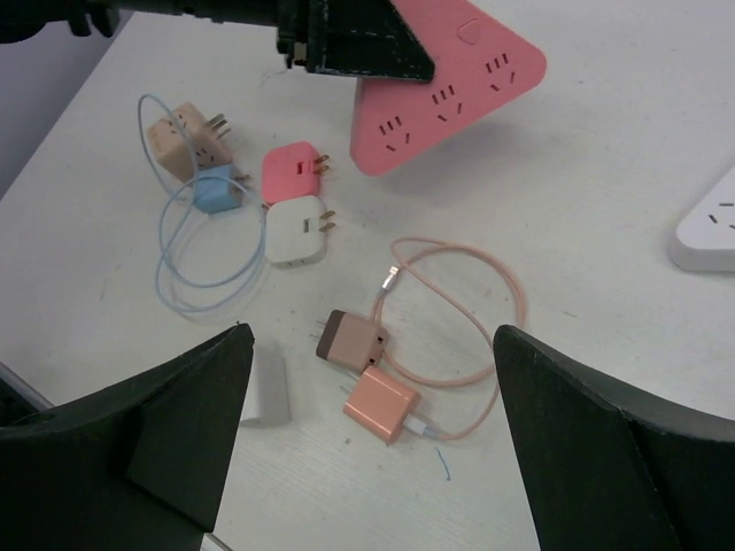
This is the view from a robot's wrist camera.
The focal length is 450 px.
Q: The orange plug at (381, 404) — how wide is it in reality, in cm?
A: Somewhere near 4.3cm.
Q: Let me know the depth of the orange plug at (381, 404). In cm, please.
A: About 32.3cm from the camera.
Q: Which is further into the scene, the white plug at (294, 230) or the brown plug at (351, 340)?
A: The white plug is further away.
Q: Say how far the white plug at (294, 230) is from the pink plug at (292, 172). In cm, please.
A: Approximately 6.4cm.
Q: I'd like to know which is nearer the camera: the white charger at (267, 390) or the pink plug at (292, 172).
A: The white charger.
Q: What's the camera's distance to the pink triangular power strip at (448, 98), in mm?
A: The depth is 304mm.
